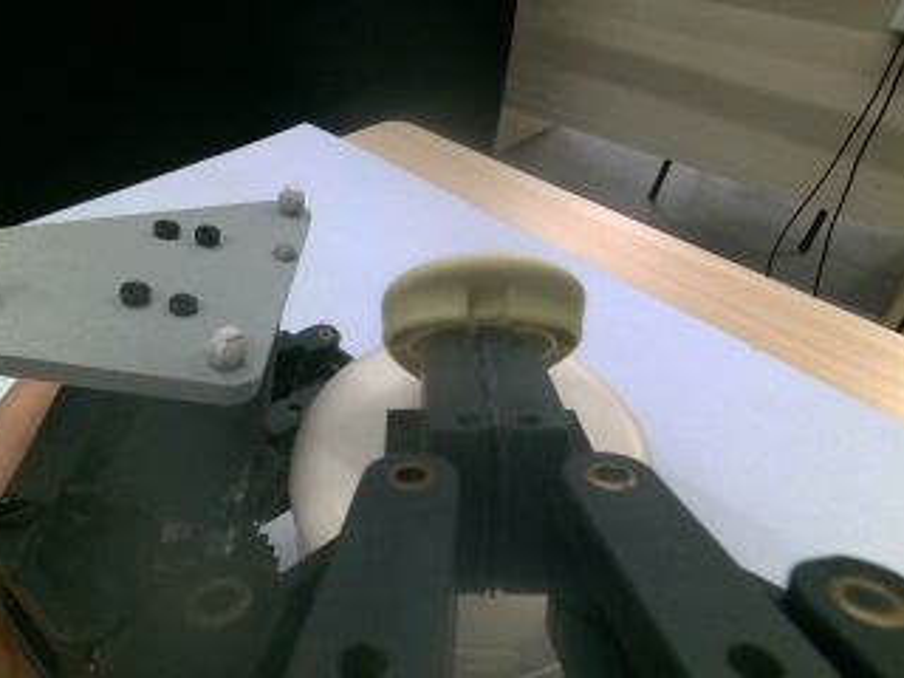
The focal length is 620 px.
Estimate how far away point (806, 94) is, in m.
1.17
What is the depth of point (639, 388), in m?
0.30
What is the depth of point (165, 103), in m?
0.81
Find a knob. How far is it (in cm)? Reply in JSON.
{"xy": [484, 300], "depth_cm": 10.4}
